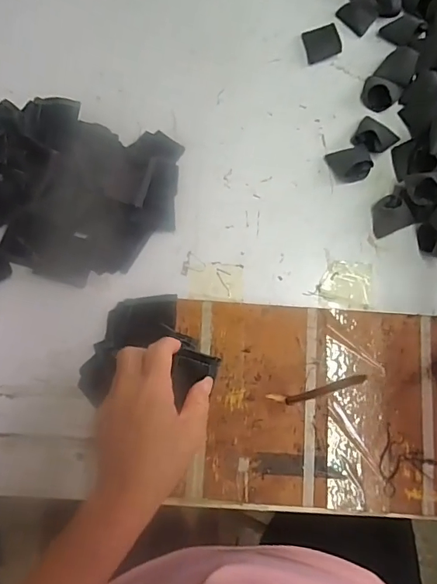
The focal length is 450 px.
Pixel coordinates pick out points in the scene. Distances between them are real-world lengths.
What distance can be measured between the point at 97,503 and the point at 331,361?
23.4cm

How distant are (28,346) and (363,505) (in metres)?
0.341

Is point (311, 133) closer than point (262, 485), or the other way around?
point (262, 485)

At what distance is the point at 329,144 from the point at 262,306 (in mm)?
199

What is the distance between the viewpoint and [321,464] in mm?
402

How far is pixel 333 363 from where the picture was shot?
42.2cm

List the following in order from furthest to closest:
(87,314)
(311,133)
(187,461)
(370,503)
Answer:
1. (311,133)
2. (87,314)
3. (370,503)
4. (187,461)

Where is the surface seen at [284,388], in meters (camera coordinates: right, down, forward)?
(0.061, 0.089, 0.417)

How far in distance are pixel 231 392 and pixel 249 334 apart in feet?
0.187

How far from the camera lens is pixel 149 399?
0.327 m

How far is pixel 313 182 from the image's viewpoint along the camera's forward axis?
0.479m

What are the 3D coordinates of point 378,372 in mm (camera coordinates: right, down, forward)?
(149, 74, 417)

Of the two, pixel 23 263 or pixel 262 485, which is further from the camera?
pixel 23 263

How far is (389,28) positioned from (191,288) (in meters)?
0.377

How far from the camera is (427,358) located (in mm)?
424

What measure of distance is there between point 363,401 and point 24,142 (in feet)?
1.386

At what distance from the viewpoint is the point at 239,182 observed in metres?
0.480

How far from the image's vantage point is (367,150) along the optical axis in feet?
1.573

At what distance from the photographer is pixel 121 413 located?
33.1 centimetres

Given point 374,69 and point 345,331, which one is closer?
point 345,331

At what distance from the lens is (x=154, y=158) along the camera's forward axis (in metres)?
0.462

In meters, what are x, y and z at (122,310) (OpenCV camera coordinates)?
(-0.094, 0.018, 0.442)

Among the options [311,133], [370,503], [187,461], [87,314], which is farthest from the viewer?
[311,133]
